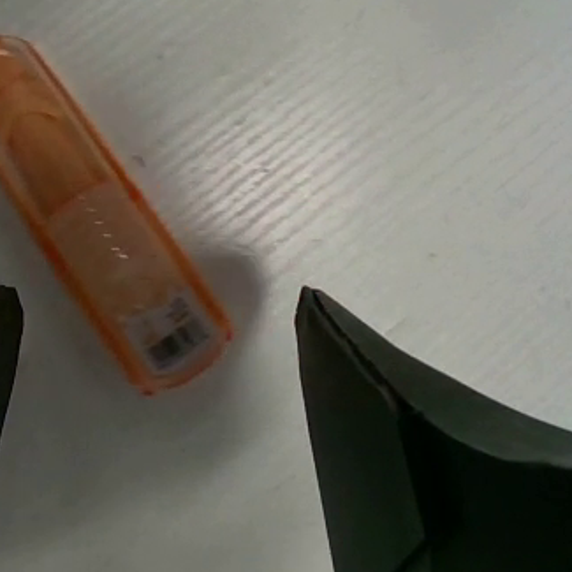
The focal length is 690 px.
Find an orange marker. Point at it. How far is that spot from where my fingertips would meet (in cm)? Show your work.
Where the fingertips would meet: at (156, 303), depth ≈ 14.9 cm
Orange marker: at (124, 268), depth ≈ 14.6 cm
Forward = object depth - fingertip depth = 14.6 - 14.9 = -0.3 cm
Right of the fingertips ≈ -0.7 cm
Down from the fingertips ≈ -0.8 cm
Total distance = √(forward² + right² + down²) = √((-0.3)² + (-0.7)² + (-0.8)²) = 1.1 cm
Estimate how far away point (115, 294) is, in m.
0.147
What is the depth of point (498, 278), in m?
0.179
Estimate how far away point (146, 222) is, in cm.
15.0
